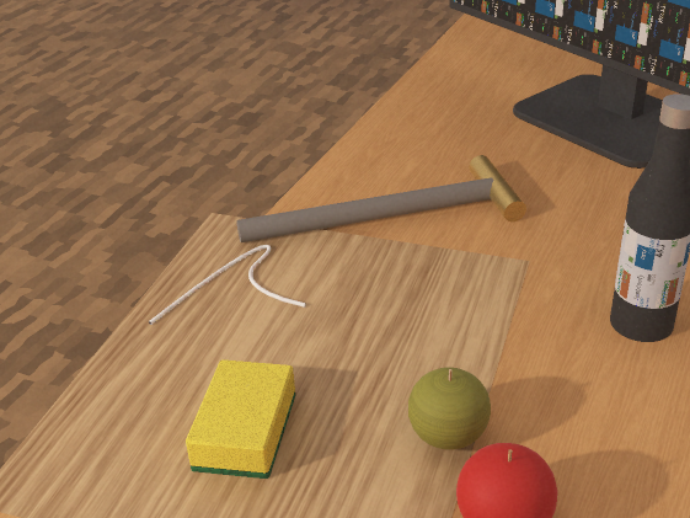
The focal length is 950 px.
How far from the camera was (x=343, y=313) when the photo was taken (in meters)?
0.938

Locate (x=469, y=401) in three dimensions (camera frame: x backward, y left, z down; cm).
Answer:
(-74.8, -9.8, 11.3)

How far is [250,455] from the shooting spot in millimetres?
751

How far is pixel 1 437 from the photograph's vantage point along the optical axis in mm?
1708

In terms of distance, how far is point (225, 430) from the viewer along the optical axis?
763mm

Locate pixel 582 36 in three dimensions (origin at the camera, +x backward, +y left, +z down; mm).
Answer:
(-1228, -307, -287)

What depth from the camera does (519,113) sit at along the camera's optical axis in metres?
1.259

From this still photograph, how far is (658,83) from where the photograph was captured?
1.163 m

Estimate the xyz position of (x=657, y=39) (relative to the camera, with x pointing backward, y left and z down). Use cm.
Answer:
(-114.0, -37.5, -26.3)

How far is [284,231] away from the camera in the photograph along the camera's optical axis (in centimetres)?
104.3

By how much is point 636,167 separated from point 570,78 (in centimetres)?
26.6

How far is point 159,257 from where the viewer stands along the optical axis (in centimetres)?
215.2

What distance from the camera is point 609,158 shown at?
45.85 inches
